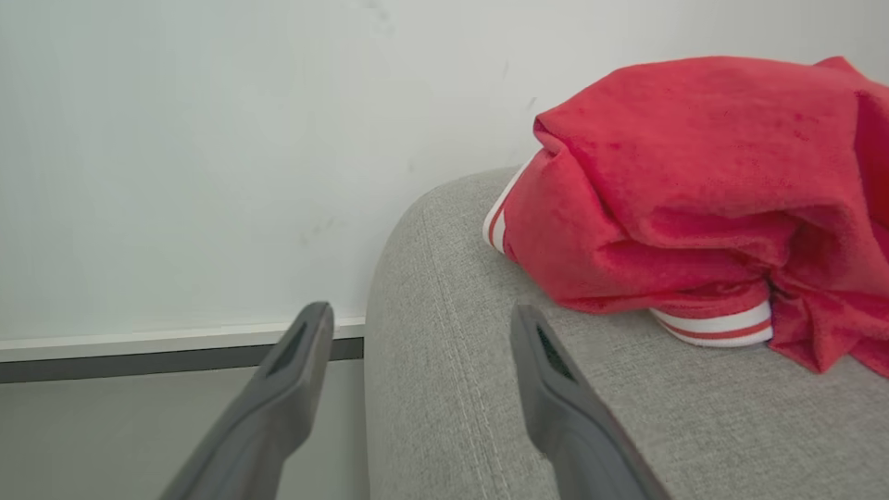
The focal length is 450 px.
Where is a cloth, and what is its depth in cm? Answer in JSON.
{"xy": [751, 195], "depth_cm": 13.4}
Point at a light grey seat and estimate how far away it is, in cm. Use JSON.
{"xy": [838, 473], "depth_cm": 13.7}
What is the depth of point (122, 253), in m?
0.481
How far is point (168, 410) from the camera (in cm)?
54.7
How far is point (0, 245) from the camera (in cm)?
45.3
